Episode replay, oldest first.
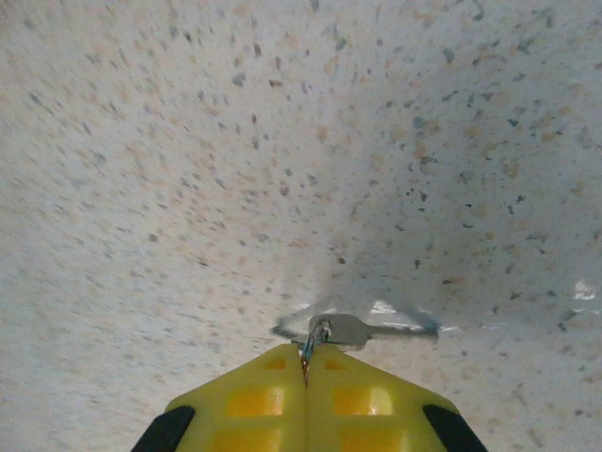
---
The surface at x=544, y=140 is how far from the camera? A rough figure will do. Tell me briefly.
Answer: 81 millimetres, roughly.
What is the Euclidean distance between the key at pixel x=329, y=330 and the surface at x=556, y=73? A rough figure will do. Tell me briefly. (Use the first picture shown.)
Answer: Straight line: 84 millimetres.
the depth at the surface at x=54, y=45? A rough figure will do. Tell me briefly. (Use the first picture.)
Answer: Its depth is about 133 millimetres.
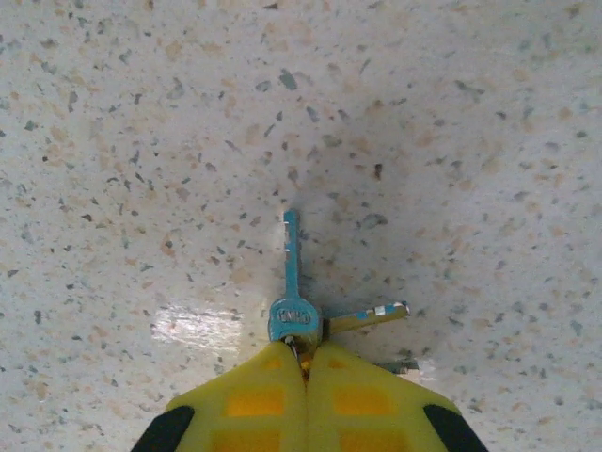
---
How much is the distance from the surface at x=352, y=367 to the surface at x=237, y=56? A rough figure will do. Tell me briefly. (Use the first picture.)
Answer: Close to 88 millimetres.
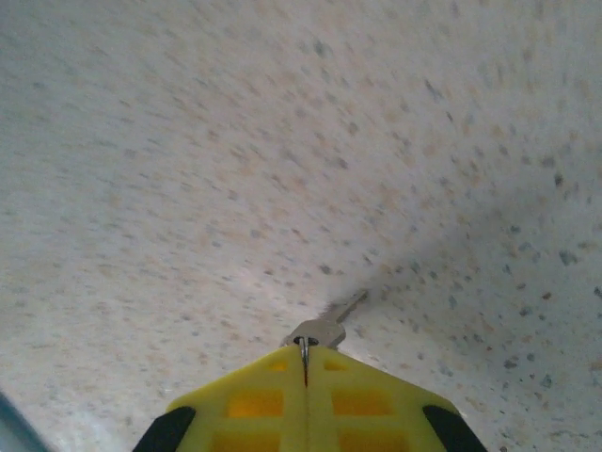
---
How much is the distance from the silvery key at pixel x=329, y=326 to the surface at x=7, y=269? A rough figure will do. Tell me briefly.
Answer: That's roughly 214 millimetres.
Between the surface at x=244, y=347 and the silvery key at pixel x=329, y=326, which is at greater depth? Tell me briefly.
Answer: The surface at x=244, y=347 is the farther one.
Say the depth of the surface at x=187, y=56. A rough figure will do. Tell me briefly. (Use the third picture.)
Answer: About 145 millimetres from the camera.
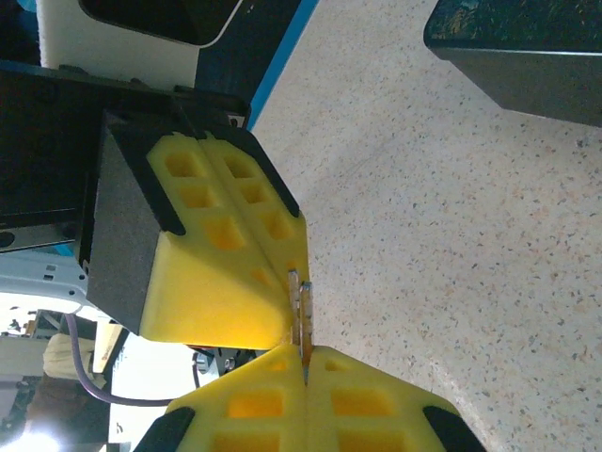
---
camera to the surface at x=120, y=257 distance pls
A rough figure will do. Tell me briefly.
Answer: Roughly 97 millimetres.
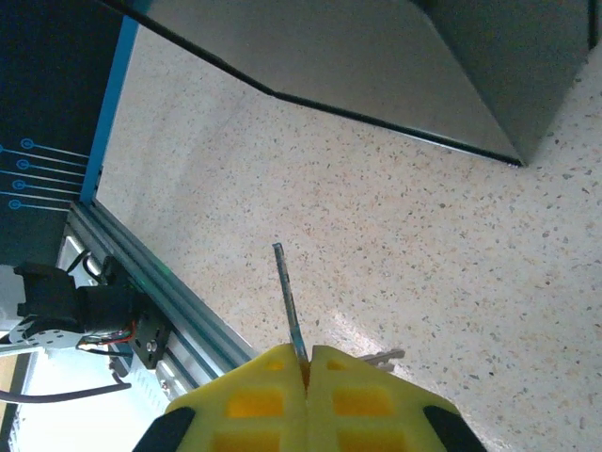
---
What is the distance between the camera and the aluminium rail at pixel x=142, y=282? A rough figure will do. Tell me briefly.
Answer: Roughly 499 millimetres from the viewpoint.
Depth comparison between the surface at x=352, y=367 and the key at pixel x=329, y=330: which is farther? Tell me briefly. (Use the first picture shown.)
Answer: The key at pixel x=329, y=330 lies farther out.
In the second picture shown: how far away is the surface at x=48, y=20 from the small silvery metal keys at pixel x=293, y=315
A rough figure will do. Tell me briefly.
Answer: Straight line: 92 millimetres.
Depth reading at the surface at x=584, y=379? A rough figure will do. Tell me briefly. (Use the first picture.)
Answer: The depth is 93 millimetres.
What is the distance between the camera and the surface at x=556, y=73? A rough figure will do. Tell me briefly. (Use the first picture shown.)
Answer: 77 millimetres, roughly.
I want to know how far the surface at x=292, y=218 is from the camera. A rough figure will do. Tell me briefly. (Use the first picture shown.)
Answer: Depth: 114 millimetres.
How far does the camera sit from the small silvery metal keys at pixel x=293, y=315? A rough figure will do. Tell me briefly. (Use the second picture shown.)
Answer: Roughly 91 millimetres.
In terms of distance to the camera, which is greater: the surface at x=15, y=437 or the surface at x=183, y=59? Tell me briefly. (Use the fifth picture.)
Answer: The surface at x=15, y=437 is deeper.
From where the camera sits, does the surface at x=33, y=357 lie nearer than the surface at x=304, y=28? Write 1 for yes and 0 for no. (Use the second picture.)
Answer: 0
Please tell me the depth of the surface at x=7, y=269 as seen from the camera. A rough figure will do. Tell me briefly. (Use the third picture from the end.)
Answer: About 218 millimetres from the camera.
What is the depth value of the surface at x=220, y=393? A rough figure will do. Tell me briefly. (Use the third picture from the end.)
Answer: 68 millimetres from the camera.
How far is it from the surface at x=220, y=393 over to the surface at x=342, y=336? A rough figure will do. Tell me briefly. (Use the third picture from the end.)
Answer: I'd say 49 millimetres.
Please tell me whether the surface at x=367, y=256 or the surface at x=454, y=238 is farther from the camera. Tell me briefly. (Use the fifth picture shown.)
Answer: The surface at x=367, y=256 is more distant.
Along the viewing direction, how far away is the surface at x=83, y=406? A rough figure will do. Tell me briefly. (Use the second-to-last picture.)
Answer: 2833 millimetres or so.
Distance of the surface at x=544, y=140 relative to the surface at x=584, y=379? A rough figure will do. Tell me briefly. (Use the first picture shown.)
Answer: About 62 millimetres, straight-line.
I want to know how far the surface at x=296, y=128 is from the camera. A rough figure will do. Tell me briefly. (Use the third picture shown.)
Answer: Roughly 129 millimetres from the viewpoint.
